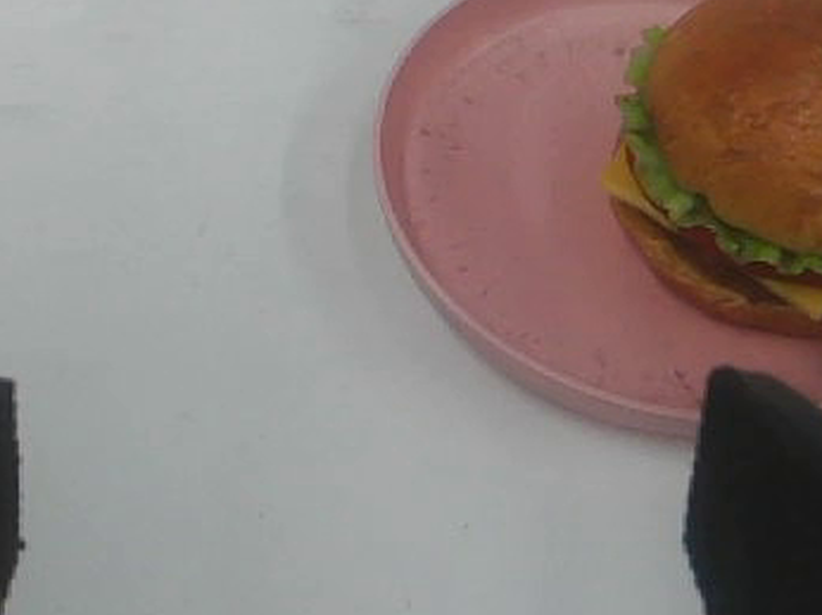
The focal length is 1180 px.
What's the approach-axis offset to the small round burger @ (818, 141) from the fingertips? 20.6cm
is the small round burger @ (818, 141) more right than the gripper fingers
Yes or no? Yes
